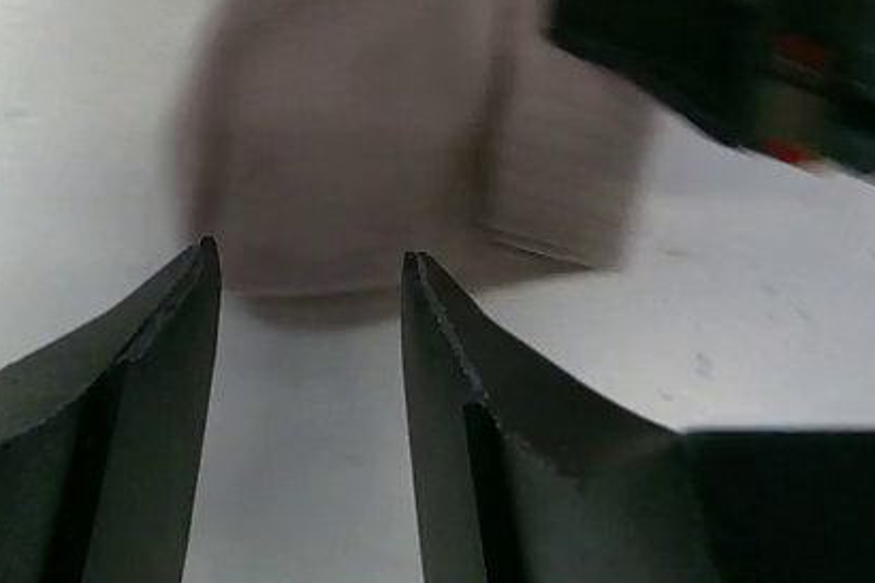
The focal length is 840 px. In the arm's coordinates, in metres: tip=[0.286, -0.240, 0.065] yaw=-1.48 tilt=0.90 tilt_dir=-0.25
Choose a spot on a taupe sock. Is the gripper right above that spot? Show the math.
Taupe sock: at (380, 109)
Spot straight below the gripper: (228, 229)
Error right in the image ≈ 0.039 m
Error up in the image ≈ 0.029 m
Image right, in the arm's axes = (cos(yaw), sin(yaw)) = (cos(-1.48), sin(-1.48)) = (0.091, -0.996)
Image up, in the arm's axes = (-sin(yaw), cos(yaw)) = (0.996, 0.091)
Move = error right * image right + error up * image up = 0.039 * (0.091, -0.996) + 0.029 * (0.996, 0.091) = (0.032, -0.036) m
Target = tip + move = (0.286, -0.240) + (0.032, -0.036) = (0.318, -0.276) m
Distance to move = sqrt(0.032^2 + (-0.036)^2) = 0.048 m
Lined up (within 0.02 m)? 0.048 >= 0.02, so no
